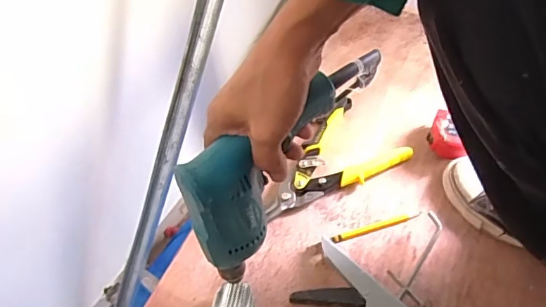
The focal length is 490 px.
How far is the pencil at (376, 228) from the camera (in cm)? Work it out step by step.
Opposite edges: (331, 240), (421, 213)
True size across the line of sight ≈ 12.7 cm
Size in the image = √((421 − 331)² + (240 − 213)²) = 94 px
Distance = focal length × true size ÷ size in the image = 490 × 12.7 ÷ 94 = 66.2 cm
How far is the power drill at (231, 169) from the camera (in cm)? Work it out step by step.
Opposite edges: (375, 49), (223, 278)
True size across the line of sight ≈ 28.1 cm
Size in the image = √((375 − 223)² + (278 − 49)²) = 275 px
Distance = focal length × true size ÷ size in the image = 490 × 28.1 ÷ 275 = 50.1 cm
